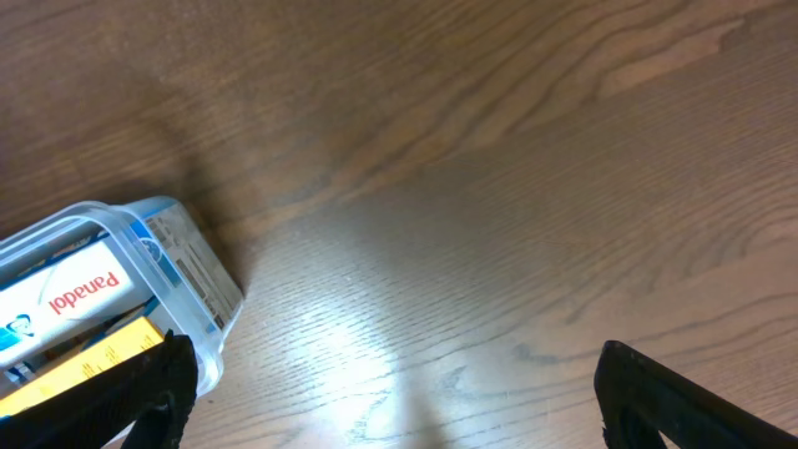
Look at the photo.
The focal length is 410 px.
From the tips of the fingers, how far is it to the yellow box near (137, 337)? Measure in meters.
roughly 0.223 meters
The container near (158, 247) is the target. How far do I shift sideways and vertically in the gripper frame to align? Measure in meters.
left 0.148 meters, then down 0.046 meters
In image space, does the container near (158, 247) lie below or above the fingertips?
above
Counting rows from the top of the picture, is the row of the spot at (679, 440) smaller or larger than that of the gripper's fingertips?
larger
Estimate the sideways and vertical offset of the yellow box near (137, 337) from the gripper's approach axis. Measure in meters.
left 0.160 meters, then down 0.096 meters
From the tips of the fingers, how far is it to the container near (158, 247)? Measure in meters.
roughly 0.214 meters
